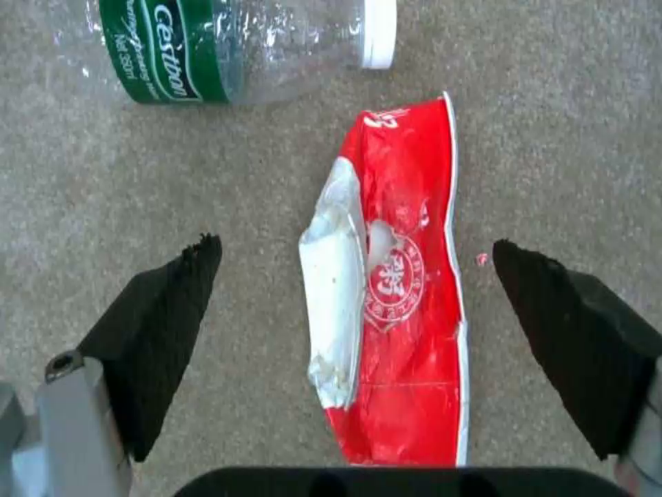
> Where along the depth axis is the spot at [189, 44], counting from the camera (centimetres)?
16.6
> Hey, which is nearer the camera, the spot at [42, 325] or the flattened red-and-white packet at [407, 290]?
flattened red-and-white packet at [407, 290]
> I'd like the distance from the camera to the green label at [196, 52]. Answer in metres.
0.167
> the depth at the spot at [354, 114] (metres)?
0.217
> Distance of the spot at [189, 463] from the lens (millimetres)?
220
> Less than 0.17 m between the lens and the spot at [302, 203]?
Nope
